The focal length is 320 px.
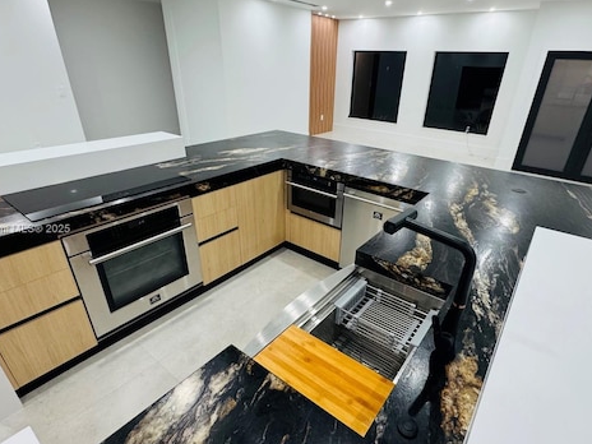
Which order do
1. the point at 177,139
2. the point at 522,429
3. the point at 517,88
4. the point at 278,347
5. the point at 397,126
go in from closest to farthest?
1. the point at 522,429
2. the point at 278,347
3. the point at 177,139
4. the point at 517,88
5. the point at 397,126

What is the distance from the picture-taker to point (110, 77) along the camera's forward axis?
221 inches

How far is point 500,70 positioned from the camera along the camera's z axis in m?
5.82

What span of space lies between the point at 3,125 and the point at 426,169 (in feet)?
16.3

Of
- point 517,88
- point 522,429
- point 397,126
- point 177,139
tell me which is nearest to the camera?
point 522,429

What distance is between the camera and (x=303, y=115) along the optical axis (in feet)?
21.8

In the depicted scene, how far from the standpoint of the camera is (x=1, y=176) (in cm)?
188

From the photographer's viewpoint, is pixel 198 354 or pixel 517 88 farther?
pixel 517 88

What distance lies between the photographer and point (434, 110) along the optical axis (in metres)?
6.70

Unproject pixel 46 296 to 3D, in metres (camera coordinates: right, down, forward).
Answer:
(-1.23, 0.37, 1.66)

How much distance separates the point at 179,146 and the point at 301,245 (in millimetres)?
1301

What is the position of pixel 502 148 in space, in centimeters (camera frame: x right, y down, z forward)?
(366, -129, 540)

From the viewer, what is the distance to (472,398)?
2.25ft

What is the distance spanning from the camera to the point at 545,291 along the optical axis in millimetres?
948

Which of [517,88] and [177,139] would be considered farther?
[517,88]

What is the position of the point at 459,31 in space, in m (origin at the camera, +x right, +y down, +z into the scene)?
(3.14, -3.61, 5.92)

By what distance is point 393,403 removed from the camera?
69cm

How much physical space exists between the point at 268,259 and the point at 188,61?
408 centimetres

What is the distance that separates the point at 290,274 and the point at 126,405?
4.64ft

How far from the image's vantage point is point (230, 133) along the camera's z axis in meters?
5.38

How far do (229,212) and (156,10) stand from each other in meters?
5.34

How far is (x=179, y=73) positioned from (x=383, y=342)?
225 inches
